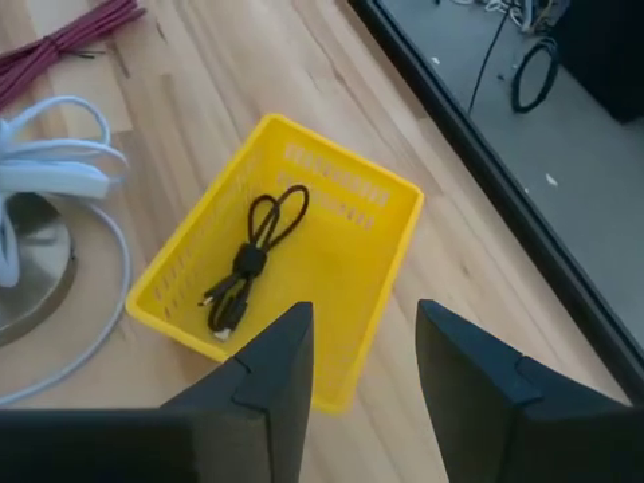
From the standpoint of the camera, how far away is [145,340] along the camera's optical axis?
0.244m

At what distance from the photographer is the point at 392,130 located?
1.246 feet

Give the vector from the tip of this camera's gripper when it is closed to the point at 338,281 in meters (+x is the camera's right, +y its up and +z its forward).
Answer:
(0.000, -0.007, 0.184)

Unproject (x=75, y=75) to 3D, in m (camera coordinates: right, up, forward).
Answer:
(-0.182, 0.122, 0.322)

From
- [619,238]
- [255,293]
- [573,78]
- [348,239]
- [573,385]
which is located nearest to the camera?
[573,385]

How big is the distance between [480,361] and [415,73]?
378 millimetres

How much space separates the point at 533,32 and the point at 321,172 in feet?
7.877

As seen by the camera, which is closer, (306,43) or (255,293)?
(255,293)

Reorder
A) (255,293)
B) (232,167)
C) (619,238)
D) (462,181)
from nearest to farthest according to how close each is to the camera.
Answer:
(232,167) → (255,293) → (462,181) → (619,238)

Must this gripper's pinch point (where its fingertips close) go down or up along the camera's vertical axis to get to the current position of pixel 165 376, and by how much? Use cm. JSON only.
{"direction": "down", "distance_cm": 5.5}

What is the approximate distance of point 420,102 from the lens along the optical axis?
0.407 m

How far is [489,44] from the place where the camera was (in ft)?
6.774

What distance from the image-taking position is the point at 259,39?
0.394 meters

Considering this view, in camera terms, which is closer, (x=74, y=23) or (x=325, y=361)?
(x=325, y=361)

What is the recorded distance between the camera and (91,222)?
270 millimetres

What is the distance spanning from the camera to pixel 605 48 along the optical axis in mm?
1916

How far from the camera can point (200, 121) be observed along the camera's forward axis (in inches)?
13.03

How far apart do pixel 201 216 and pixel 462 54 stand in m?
2.050

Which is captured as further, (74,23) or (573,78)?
(573,78)

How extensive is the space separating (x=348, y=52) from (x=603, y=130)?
6.395 feet

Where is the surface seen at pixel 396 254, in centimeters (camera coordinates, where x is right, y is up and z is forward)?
(4.2, -0.7, 24.7)

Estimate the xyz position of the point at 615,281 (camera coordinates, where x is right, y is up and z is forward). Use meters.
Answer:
(1.014, -0.137, 1.481)

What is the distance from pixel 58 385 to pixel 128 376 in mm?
33

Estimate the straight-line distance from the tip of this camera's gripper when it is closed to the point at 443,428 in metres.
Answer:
0.031

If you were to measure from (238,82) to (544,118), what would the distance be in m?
1.838

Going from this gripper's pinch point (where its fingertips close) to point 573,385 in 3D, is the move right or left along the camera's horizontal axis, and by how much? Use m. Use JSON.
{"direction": "right", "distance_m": 0.026}

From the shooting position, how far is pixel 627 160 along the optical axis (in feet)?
6.046
